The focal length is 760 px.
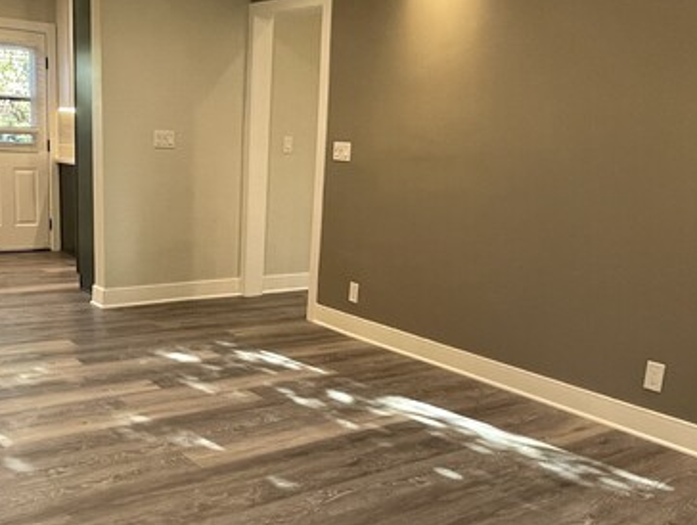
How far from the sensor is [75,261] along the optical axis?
23.8 feet

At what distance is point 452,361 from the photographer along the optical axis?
4.53 m

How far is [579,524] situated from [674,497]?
52 cm

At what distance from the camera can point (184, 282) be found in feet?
19.5

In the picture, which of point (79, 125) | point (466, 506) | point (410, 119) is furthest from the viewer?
point (79, 125)

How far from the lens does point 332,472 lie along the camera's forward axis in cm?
299

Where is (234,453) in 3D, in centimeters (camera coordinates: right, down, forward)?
(-48, 79, 310)

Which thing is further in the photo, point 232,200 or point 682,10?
point 232,200

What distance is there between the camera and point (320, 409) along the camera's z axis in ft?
12.2

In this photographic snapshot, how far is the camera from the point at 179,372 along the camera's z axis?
4.11 metres

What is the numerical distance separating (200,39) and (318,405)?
323 cm

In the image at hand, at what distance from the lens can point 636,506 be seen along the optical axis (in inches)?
113

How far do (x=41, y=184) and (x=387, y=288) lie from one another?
4549 mm

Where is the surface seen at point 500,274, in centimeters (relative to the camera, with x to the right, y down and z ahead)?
(83, 7, 423)

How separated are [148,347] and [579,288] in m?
2.50

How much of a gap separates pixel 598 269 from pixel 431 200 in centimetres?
117

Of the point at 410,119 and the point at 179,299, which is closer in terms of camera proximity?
the point at 410,119

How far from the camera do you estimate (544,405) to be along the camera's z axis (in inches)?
156

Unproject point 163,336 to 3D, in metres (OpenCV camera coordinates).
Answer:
(-1.20, 0.48, 4.84)

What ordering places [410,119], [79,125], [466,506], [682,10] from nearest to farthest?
[466,506], [682,10], [410,119], [79,125]

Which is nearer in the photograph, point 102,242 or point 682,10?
point 682,10

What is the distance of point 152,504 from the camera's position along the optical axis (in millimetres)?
2623

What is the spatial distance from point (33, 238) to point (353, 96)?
435 centimetres
